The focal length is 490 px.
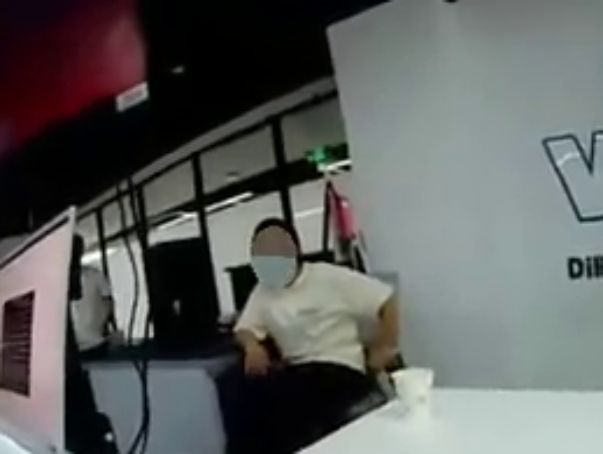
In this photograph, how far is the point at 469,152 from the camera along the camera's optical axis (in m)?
2.407

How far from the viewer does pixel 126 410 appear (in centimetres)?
230.5

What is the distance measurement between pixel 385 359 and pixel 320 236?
167.8cm

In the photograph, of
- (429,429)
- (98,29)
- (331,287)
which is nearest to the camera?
(98,29)

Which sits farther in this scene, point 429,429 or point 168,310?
point 168,310

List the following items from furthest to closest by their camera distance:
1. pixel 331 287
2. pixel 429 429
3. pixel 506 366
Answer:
pixel 506 366
pixel 331 287
pixel 429 429

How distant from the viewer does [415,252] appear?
8.387 ft

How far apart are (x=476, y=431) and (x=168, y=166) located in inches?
178.36

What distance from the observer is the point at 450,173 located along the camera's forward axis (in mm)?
2472

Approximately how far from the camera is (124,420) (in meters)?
2.317

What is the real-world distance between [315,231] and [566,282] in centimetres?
189.2

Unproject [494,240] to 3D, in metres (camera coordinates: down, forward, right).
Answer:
(0.033, 2.340, 0.960)

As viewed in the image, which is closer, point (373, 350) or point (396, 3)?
point (373, 350)

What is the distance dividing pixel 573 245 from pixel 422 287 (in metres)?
0.834

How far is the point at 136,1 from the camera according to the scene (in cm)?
35.4

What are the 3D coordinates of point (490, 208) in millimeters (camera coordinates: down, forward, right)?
(-129, 2343, 931)

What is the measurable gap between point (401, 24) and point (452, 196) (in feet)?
3.382

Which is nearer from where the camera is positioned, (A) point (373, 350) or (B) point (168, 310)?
(A) point (373, 350)

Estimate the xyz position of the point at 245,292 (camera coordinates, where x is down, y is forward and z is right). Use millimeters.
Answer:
(498, 3752, -428)

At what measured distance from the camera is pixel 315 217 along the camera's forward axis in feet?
12.121

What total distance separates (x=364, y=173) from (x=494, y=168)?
0.719 meters

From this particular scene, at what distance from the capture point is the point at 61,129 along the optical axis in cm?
37.4

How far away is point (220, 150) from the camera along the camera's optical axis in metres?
4.390
